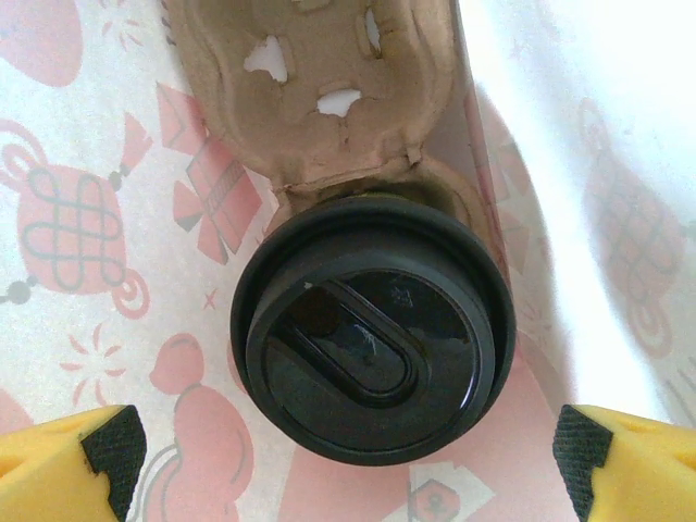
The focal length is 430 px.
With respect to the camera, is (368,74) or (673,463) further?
(368,74)

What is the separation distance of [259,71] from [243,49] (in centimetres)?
1.2

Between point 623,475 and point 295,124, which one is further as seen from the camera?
point 295,124

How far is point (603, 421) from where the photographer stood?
3.13 inches

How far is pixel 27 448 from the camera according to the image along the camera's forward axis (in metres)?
0.071

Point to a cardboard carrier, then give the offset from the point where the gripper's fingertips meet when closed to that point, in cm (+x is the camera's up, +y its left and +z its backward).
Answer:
(315, 65), offset (13.3, 1.6, -11.5)

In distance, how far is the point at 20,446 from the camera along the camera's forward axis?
0.072 meters

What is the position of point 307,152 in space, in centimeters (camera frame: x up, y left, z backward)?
(5.7, 2.1, -21.7)

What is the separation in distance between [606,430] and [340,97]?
18.4 cm

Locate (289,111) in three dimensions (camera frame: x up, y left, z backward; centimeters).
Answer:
(7.9, 3.0, -21.8)

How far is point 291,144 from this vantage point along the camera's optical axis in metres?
0.218

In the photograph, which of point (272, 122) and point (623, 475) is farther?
point (272, 122)

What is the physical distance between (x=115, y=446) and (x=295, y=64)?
0.608ft

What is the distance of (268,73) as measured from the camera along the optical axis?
211mm

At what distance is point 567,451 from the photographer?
9.0cm

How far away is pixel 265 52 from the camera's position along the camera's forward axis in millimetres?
209

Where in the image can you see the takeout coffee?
(375, 326)

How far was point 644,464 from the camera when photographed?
6.8cm
